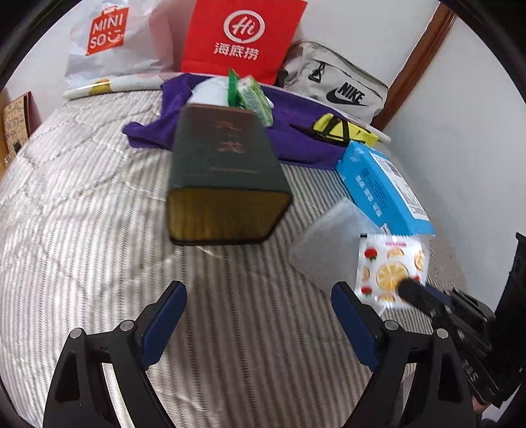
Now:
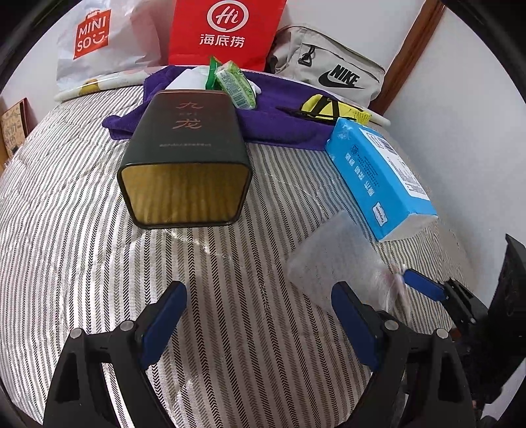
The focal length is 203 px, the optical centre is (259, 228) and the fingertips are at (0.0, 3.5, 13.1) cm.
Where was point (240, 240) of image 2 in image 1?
[269, 258]
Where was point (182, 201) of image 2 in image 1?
[223, 221]
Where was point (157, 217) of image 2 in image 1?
[194, 235]
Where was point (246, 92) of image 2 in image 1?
[264, 109]
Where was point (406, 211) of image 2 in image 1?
[409, 232]
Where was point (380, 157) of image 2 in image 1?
[388, 181]
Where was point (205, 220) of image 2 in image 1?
[238, 238]
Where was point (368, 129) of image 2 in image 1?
[376, 152]
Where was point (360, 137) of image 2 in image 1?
[370, 161]
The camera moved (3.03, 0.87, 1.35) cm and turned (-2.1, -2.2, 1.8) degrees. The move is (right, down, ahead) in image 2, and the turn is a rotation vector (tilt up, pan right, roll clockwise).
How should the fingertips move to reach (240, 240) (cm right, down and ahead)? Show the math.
Same point in image 1: (269, 258)
Lens distortion: small
Corrected for the turn = (269, 258) rotated by (2.1, 2.2, -1.8) degrees = (278, 250)
Shift in x = 278 - 240 = 38 px
Pixels from centre = 278 - 259 = 19 px
Depth = (focal length * move right - pixels from centre * move ahead) / shift = (203 * 3.03 - 19 * 1.35) / 38 = (615.09 - 25.65) / 38 = 589.44 / 38 = 15.5 cm
Right of the camera = (x - centre x) * depth / focal length = (240 - 259) * 15.5 / 203 = -1.5 cm
Down from the camera = (y - centre y) * depth / focal length = (240 - 228) * 15.5 / 203 = 0.9 cm
From the fingertips = (right, down, depth) - fingertips = (-1.5, 0.9, 15.5) - (0.0, 3.5, 13.1) = (-1.5, -2.6, 2.4) cm
Between the fingers? no
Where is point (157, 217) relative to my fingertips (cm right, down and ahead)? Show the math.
Same point in image 1: (194, 235)
Lens distortion: too large to triangulate
Depth by eye: about 12.8 cm
Right of the camera: about -7.1 cm
Down from the camera: about -0.8 cm
From the fingertips = (right, down, depth) - fingertips = (-7.1, -0.8, 12.8) - (0.0, 3.5, 13.1) = (-7.1, -4.3, -0.3) cm
Between the fingers? no
